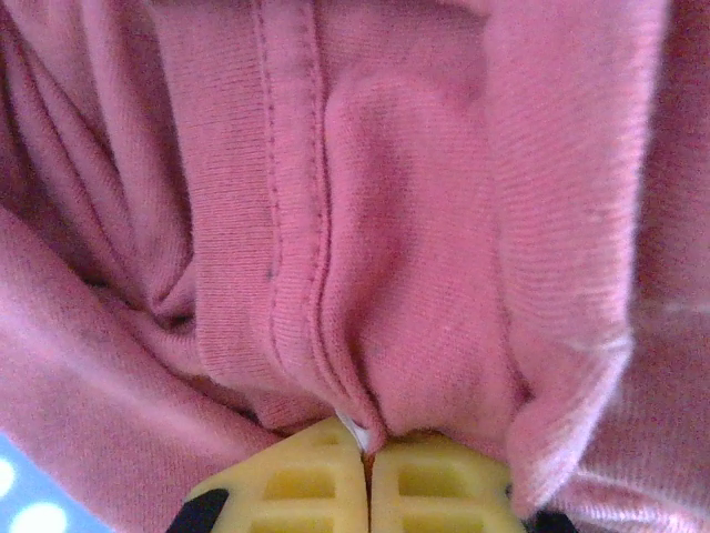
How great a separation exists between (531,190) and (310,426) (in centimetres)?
6.0

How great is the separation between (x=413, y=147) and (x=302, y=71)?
2.1 cm

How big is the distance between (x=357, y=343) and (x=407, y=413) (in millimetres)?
13

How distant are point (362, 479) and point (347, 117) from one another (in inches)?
2.13

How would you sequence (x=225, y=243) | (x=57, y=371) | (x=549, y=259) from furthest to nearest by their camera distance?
(x=57, y=371) > (x=225, y=243) > (x=549, y=259)

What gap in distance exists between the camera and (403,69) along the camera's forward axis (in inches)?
2.42

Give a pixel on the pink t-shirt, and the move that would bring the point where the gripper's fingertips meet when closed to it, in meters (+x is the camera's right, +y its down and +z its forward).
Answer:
(377,278), offset (0.001, -0.035, -0.027)

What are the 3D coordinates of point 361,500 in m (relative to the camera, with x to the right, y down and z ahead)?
(0.000, 0.033, 0.060)

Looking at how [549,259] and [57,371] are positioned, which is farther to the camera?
[57,371]

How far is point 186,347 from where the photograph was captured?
0.290 ft

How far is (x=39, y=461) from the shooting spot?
9.5 centimetres

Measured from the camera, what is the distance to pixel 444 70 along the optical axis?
6.0 centimetres

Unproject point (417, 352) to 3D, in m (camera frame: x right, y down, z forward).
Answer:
(0.009, 0.013, 0.064)

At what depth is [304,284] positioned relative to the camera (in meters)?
0.067

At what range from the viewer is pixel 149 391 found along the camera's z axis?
3.53 inches

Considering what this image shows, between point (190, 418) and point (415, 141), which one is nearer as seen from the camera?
point (415, 141)

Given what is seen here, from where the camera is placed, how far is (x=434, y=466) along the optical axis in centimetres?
7.1

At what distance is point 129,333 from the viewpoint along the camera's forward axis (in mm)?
93
